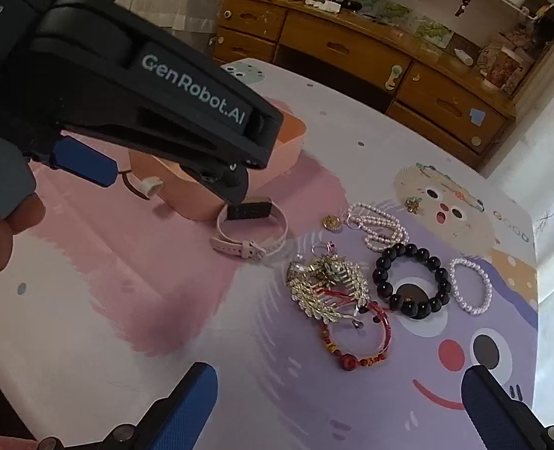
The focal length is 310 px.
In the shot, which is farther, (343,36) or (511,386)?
(343,36)

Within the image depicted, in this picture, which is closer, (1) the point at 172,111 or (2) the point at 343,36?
(1) the point at 172,111

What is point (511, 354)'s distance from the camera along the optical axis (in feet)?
0.83

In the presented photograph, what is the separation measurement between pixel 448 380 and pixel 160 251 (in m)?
0.29

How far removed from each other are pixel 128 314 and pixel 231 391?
0.11 meters

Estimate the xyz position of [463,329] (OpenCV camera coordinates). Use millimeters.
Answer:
(193, 105, 267)

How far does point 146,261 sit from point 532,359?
0.44m

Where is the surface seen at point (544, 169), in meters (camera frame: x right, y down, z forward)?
(0.514, -0.143, 0.442)

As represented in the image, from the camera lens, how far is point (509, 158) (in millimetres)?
517

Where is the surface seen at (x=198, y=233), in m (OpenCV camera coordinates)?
(-0.076, 0.006, 0.296)

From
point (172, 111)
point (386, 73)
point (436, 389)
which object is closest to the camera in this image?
point (172, 111)

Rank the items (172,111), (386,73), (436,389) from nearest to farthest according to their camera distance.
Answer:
(172,111), (436,389), (386,73)

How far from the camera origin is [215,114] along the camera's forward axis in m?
0.08

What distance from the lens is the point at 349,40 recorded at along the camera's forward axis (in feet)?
3.00

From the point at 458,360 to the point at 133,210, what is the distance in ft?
1.19

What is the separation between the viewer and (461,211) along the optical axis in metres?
0.40

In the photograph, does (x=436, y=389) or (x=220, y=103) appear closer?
(x=220, y=103)

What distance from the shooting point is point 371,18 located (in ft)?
3.45

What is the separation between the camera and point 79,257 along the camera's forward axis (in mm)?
258

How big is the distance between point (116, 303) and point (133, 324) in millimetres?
26

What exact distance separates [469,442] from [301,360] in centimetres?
17.7

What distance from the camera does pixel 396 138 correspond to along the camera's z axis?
49.5 centimetres

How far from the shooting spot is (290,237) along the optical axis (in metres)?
0.31
